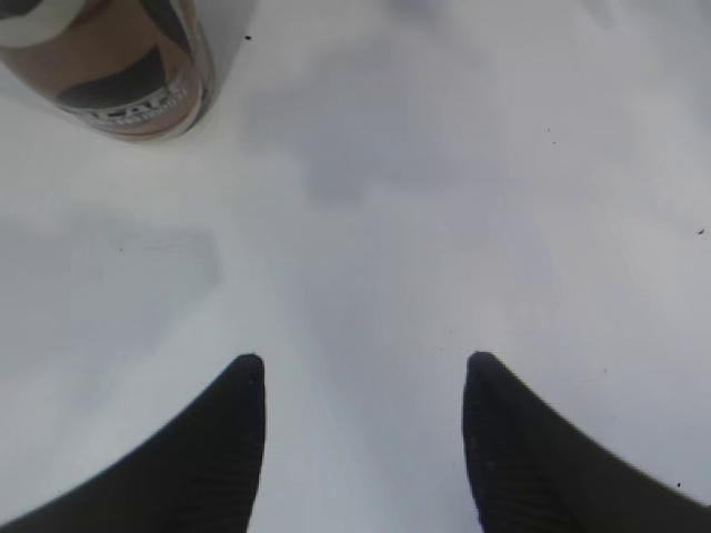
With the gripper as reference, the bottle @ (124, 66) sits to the left.
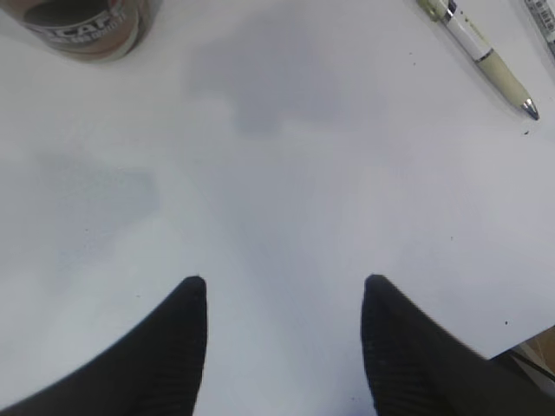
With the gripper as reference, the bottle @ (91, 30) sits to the left.
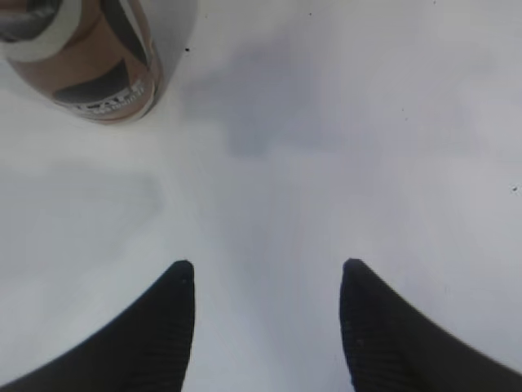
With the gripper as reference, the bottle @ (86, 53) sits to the left.
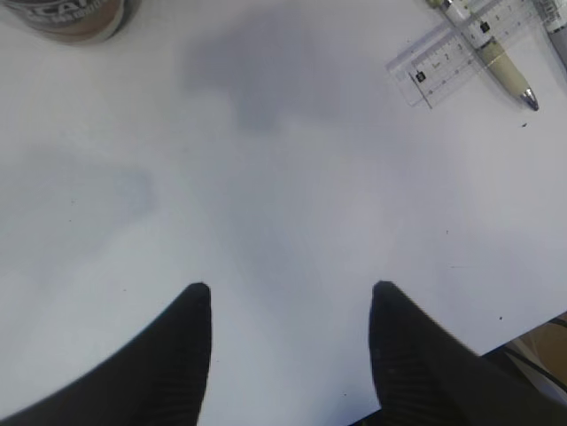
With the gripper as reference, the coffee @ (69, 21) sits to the left.
